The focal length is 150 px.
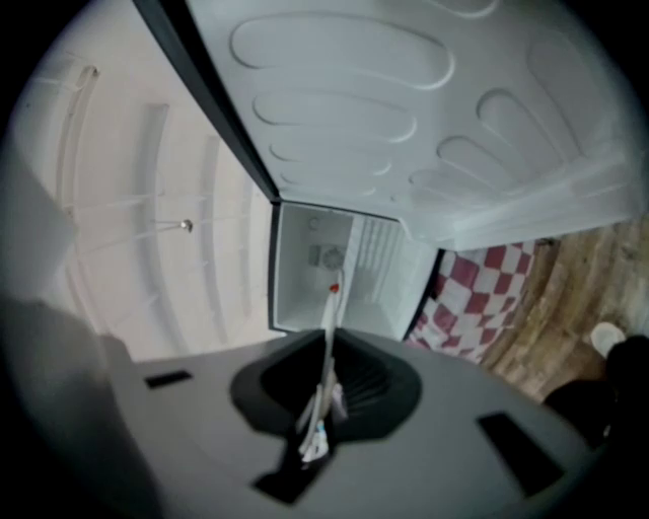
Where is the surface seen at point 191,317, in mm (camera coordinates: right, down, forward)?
(-2639, 1200, 2252)

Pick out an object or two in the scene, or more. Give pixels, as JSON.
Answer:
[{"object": "door", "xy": [427, 110]}]

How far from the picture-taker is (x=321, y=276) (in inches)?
23.95

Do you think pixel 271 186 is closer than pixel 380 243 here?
Yes

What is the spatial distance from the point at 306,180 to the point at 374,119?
0.145m

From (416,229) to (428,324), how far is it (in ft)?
1.054

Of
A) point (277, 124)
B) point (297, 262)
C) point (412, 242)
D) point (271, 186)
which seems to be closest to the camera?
point (277, 124)

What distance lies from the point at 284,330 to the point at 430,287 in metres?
0.462

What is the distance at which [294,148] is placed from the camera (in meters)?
0.155

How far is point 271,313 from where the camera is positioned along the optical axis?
0.422m

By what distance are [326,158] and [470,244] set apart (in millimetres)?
293

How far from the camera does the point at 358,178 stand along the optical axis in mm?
201

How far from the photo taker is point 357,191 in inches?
9.22

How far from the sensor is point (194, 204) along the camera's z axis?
84.41 inches

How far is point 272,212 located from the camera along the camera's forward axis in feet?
1.120

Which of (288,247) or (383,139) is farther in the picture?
(288,247)

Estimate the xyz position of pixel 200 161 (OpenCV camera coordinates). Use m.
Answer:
(-2.307, -1.714, 2.023)

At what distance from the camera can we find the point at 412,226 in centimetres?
25.8
